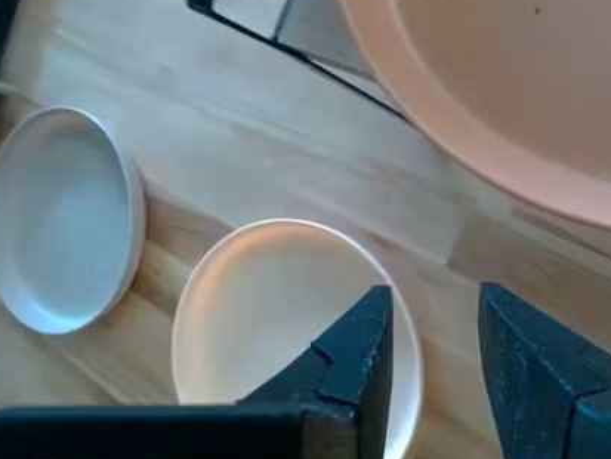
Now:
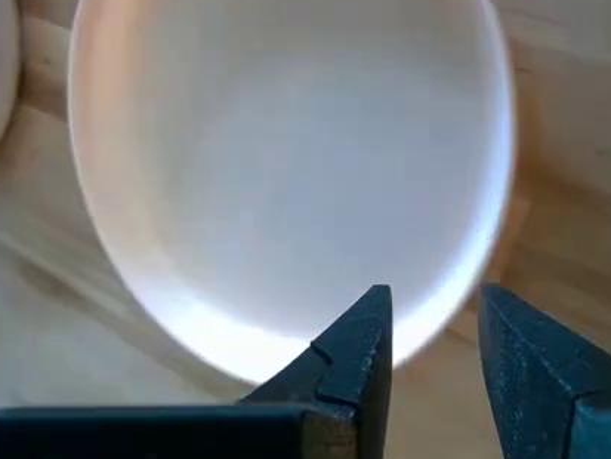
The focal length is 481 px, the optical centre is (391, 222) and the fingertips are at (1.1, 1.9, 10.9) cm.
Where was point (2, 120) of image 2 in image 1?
[119, 298]
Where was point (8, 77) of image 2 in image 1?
[132, 272]
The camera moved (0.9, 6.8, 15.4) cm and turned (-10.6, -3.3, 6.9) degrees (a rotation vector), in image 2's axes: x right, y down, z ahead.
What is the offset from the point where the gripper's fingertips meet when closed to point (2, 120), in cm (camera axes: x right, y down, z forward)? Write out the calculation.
In image 1: (119, 298)
Lens distortion: small
With the camera's turn undone = (119, 298) rotated by (10.6, 3.3, -6.9) degrees = (164, 237)
Shift in x = 164 − 2 = 162 px
Pixels from centre = 164 − 391 = -227 px
Depth = (focal length × move right − pixels from centre × move ahead) / shift = (481 × 0.9 − (-227) × 15.4) / 162 = (432.9 − (-3495.8)) / 162 = 3928.7 / 162 = 24.3 cm
Right of the camera ≈ -20.0 cm
Down from the camera ≈ -5.2 cm
From the fingertips = (right, down, depth) − fingertips = (-20.0, -5.2, 24.3) − (1.1, 1.9, 10.9) = (-21.1, -7.1, 13.4) cm
Between the fingers? no
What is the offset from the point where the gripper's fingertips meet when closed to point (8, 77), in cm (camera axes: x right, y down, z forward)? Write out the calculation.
In image 1: (132, 272)
Lens distortion: small
With the camera's turn undone = (132, 272) rotated by (10.6, 3.3, -6.9) degrees = (171, 211)
Shift in x = 171 − 8 = 163 px
Pixels from centre = 171 − 391 = -220 px
Depth = (focal length × move right − pixels from centre × move ahead) / shift = (481 × 0.9 − (-220) × 15.4) / 163 = (432.9 − (-3388)) / 163 = 3820.9 / 163 = 23.4 cm
Right of the camera ≈ -18.9 cm
Down from the camera ≈ -7.1 cm
From the fingertips = (right, down, depth) − fingertips = (-18.9, -7.1, 23.4) − (1.1, 1.9, 10.9) = (-20.0, -9.0, 12.5) cm
Between the fingers? no
